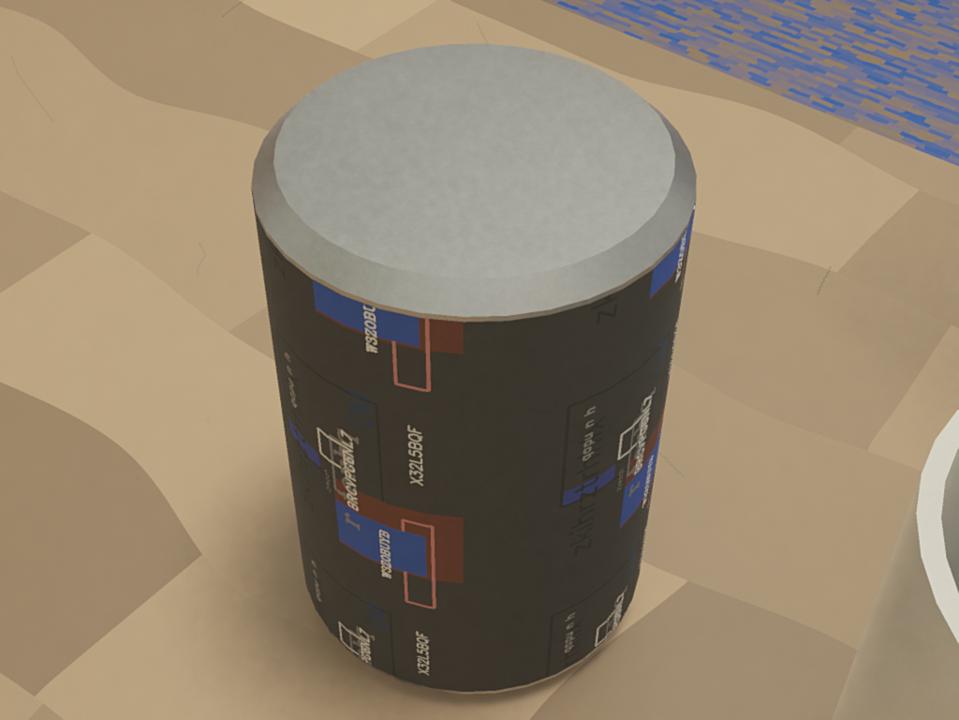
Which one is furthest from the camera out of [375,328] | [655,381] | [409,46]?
[409,46]

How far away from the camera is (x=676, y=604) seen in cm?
28.7

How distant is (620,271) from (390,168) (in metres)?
0.04

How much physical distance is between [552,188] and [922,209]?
8.40 inches

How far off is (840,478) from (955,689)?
16.1 centimetres

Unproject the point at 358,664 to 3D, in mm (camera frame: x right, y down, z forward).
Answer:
(-25, 63, 276)

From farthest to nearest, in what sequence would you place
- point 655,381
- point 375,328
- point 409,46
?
point 409,46 → point 655,381 → point 375,328

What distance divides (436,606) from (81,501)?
104mm

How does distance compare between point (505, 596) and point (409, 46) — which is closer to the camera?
point (505, 596)

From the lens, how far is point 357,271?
19.9 cm

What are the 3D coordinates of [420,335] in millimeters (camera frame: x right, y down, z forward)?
(-9, -4, 199)

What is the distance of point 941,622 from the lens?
0.16 m

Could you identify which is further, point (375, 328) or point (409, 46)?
point (409, 46)

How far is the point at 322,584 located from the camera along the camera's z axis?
0.872ft

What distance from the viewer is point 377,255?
0.20 metres

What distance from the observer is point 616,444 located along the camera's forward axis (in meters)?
0.23

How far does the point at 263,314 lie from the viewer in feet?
1.16

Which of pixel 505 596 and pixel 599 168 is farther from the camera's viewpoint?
pixel 505 596

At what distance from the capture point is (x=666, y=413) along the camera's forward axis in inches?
12.92

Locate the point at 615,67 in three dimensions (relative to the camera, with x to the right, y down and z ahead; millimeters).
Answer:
(45, -97, 442)

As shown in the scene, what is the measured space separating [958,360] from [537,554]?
0.520 feet

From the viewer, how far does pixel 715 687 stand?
0.894 feet

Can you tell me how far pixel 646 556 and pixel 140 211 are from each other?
7.23 inches
